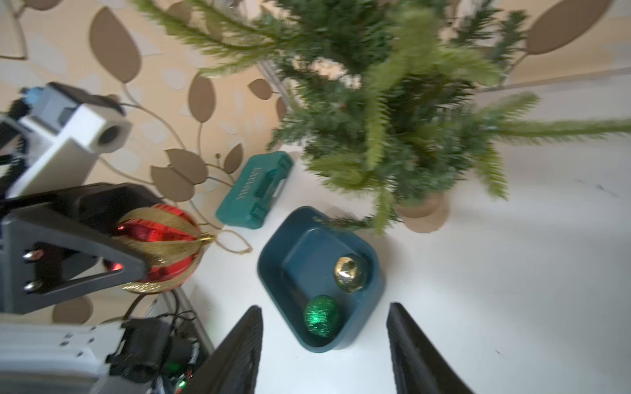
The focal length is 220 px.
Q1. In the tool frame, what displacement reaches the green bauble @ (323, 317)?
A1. 0.5 centimeters to the right, then 22.1 centimeters down, then 16.0 centimeters forward.

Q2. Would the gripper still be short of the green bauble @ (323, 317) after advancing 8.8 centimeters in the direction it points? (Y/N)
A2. Y.

